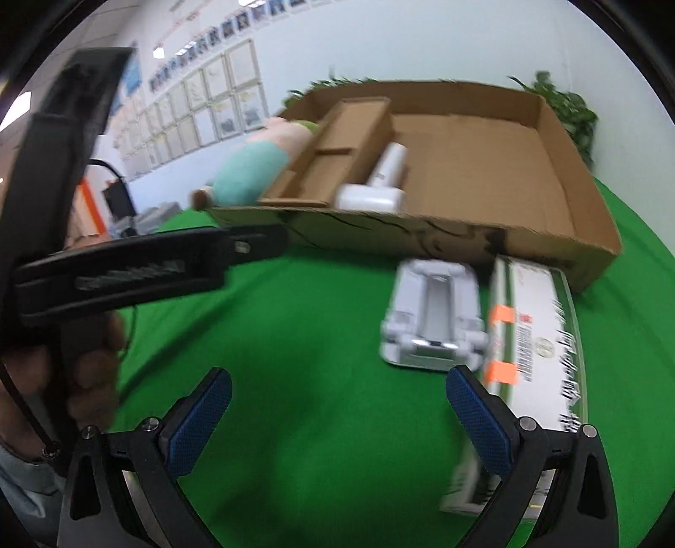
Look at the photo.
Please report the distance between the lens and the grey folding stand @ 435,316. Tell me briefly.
Looks like 14.2 cm.
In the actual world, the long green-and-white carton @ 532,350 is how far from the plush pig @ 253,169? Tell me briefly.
Roughly 24.7 cm in a straight line.
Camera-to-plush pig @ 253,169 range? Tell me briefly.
Approximately 21.0 cm.
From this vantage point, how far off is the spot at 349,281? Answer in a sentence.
The camera is 20.3 cm from the spot at 349,281.
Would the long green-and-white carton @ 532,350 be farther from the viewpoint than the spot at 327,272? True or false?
false
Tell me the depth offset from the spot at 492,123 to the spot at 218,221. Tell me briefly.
Estimated -5.4 cm.
